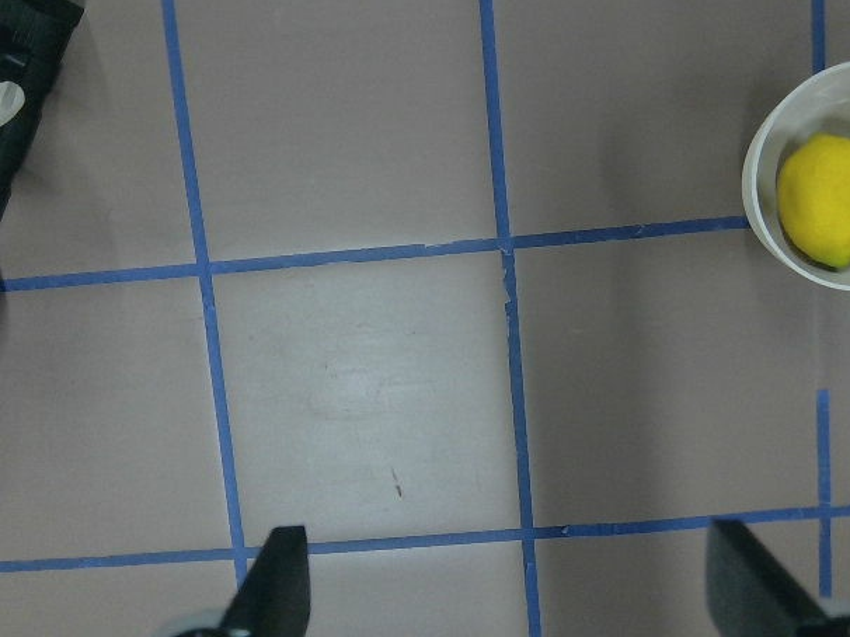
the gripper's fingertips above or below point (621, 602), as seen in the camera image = above
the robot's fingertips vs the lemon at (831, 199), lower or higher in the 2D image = lower
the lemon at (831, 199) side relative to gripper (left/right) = right
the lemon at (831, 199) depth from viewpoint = 439 millimetres
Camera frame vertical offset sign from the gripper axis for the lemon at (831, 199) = up
